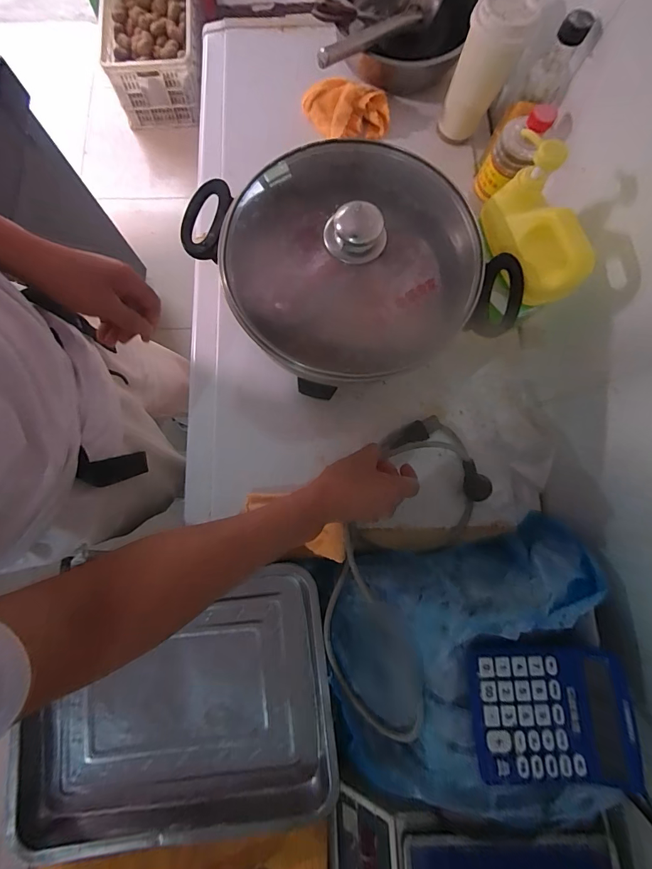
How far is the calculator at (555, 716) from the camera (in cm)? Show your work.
Opposite edges: (471, 714), (634, 715)
Physical size: about 16.0 cm
Size in pixels = sqrt((634 - 471)^2 + (715 - 714)^2) = 163 px
Focal length: about 390 px
Depth = focal length * physical size / size in pixels = 390 * 16.0 / 163 = 38.3 cm
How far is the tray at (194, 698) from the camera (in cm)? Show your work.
Opposite edges: (14, 739), (329, 690)
Physical size: about 40.9 cm
Size in pixels = sqrt((329 - 14)^2 + (739 - 690)^2) = 319 px
Depth = focal length * physical size / size in pixels = 390 * 40.9 / 319 = 50.0 cm
